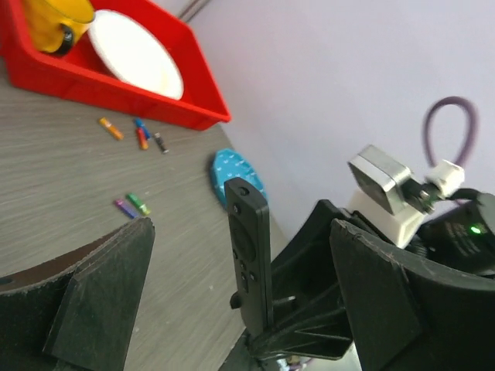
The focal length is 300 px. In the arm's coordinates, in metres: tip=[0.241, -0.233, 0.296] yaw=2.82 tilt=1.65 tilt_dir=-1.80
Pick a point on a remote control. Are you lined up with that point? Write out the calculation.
Remote control: pixel (246, 202)
Spot straight below the gripper: (8, 357)
Offset right in the picture ≈ 0.008 m
Offset up in the picture ≈ 0.022 m
Picture right, in the arm's axes = (cos(yaw), sin(yaw)) = (cos(2.82), sin(2.82)) = (-0.949, 0.316)
Picture up, in the arm's axes = (-sin(yaw), cos(yaw)) = (-0.316, -0.949)
Move = offset right × picture right + offset up × picture up = 0.008 × (-0.949, 0.316) + 0.022 × (-0.316, -0.949) = (-0.015, -0.018) m
Goal = tip + move = (0.241, -0.233) + (-0.015, -0.018) = (0.226, -0.251) m
Length of the move = √((-0.015)² + (-0.018)²) = 0.023 m
Lined up (within 0.02 m)? 0.023 ≥ 0.02, so no
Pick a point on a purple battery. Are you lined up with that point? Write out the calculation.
Purple battery: pixel (126, 208)
Spot straight below the gripper: (8, 357)
Offset right in the picture ≈ 0.046 m
Offset up in the picture ≈ 0.208 m
Picture right, in the arm's axes = (cos(yaw), sin(yaw)) = (cos(2.82), sin(2.82)) = (-0.949, 0.316)
Picture up, in the arm's axes = (-sin(yaw), cos(yaw)) = (-0.316, -0.949)
Move = offset right × picture right + offset up × picture up = 0.046 × (-0.949, 0.316) + 0.208 × (-0.316, -0.949) = (-0.109, -0.183) m
Goal = tip + move = (0.241, -0.233) + (-0.109, -0.183) = (0.132, -0.416) m
Length of the move = √((-0.109)² + (-0.183)²) = 0.213 m
Lined up (within 0.02 m)? 0.213 ≥ 0.02, so no
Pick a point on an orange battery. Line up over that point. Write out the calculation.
Orange battery: pixel (116, 133)
Spot straight below the gripper: (8, 357)
Offset right in the picture ≈ -0.017 m, after correcting for the viewing angle (in raw pixels, the point is right of the landing spot)
Offset up in the picture ≈ 0.329 m
Picture right, in the arm's axes = (cos(yaw), sin(yaw)) = (cos(2.82), sin(2.82)) = (-0.949, 0.316)
Picture up, in the arm's axes = (-sin(yaw), cos(yaw)) = (-0.316, -0.949)
Move = offset right × picture right + offset up × picture up = -0.017 × (-0.949, 0.316) + 0.329 × (-0.316, -0.949) = (-0.088, -0.318) m
Goal = tip + move = (0.241, -0.233) + (-0.088, -0.318) = (0.153, -0.551) m
Length of the move = √((-0.088)² + (-0.318)²) = 0.330 m
Lined up already (within 0.02 m)? 0.330 ≥ 0.02, so no
